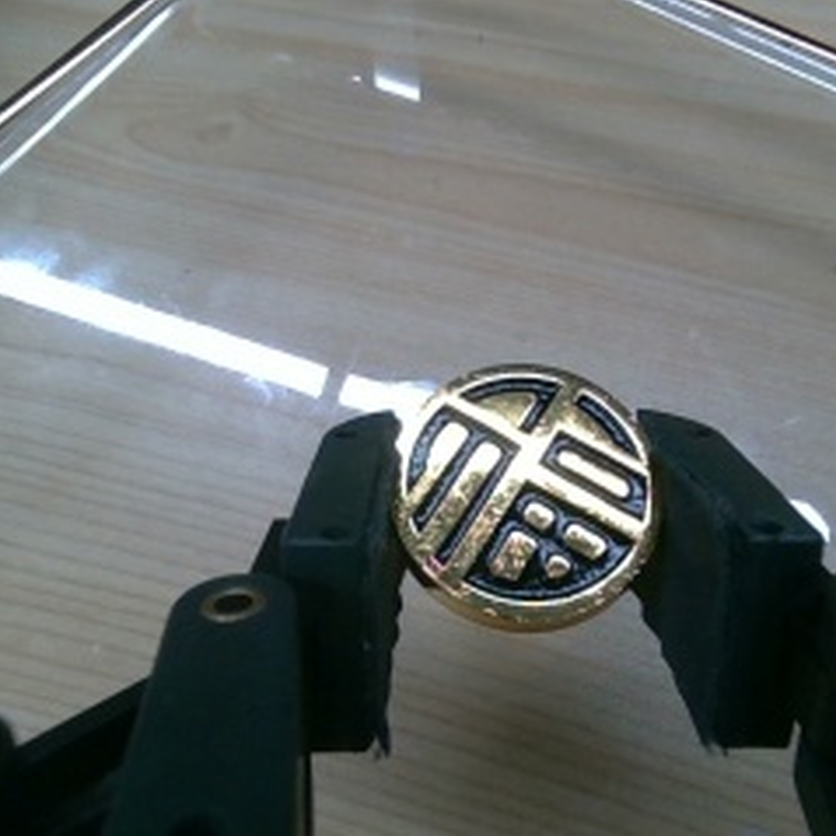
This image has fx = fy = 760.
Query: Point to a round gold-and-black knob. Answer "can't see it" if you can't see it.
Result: column 522, row 498
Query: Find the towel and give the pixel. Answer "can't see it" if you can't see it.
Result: can't see it
